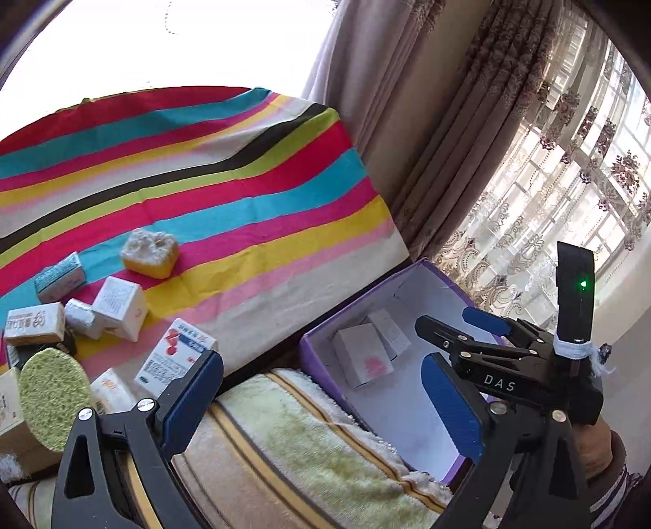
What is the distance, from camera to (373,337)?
1.227ft

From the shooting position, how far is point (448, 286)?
16.43 inches

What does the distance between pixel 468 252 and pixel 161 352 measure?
3.873ft

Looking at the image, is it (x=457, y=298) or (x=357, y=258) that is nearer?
(x=357, y=258)

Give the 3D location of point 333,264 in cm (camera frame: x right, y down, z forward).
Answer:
(1.7, -2.3, 34.4)

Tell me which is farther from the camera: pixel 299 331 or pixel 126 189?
pixel 126 189

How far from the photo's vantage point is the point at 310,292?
29.8cm

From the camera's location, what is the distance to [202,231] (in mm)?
303

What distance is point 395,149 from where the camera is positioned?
80.8cm

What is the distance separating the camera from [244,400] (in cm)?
17.2

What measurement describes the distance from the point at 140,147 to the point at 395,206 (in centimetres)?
99.5

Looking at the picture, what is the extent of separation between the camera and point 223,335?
22.6 cm

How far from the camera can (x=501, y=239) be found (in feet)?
2.790

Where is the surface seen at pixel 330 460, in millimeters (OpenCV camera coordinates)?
(6, 115, 132)

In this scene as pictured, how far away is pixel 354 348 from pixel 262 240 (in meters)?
0.200

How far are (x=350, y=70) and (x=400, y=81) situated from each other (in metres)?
0.241

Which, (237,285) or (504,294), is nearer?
(237,285)
